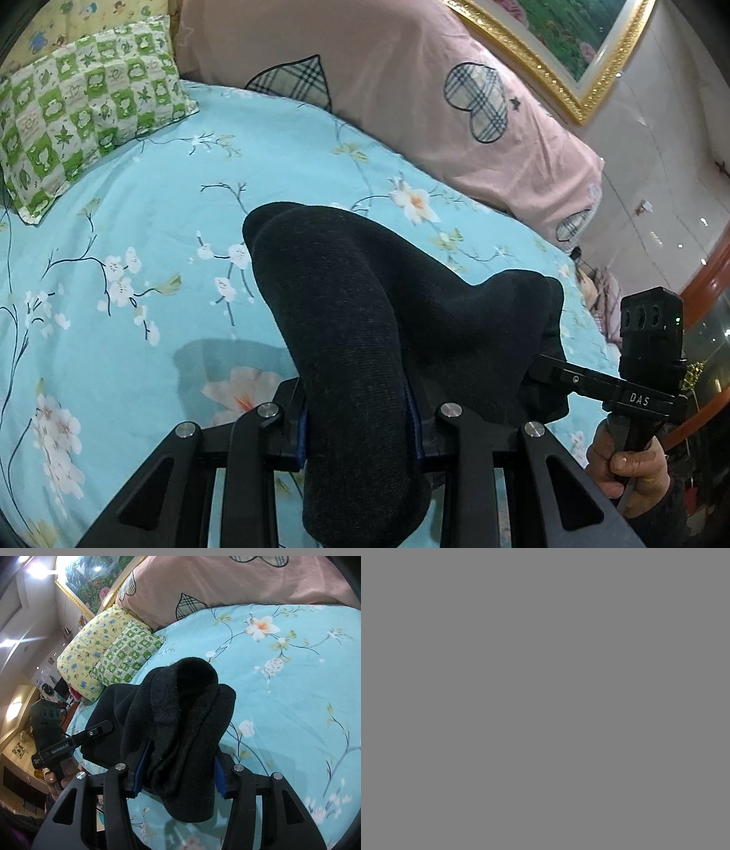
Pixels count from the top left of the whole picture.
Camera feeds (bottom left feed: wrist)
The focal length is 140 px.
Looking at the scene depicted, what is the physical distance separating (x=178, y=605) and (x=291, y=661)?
1.654ft

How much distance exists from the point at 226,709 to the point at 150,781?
3.19 inches

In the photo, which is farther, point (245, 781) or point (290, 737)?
point (290, 737)

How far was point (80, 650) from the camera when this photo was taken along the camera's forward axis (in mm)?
561

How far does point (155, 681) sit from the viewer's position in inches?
4.13

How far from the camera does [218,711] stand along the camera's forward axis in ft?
0.341

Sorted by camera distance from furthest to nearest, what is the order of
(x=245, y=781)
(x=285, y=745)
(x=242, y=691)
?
(x=242, y=691) → (x=285, y=745) → (x=245, y=781)

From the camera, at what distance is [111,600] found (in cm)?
81.0

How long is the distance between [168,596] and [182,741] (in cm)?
60.6

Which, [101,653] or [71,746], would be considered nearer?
[71,746]

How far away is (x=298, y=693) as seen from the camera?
0.163 metres

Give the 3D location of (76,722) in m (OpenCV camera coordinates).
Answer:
(-0.551, 0.095, 0.585)

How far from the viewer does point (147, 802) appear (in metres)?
0.219

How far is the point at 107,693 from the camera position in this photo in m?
0.225

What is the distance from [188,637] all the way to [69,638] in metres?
2.899

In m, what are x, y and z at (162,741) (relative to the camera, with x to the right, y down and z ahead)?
(-0.013, 0.027, 0.098)

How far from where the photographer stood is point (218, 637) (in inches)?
15.00
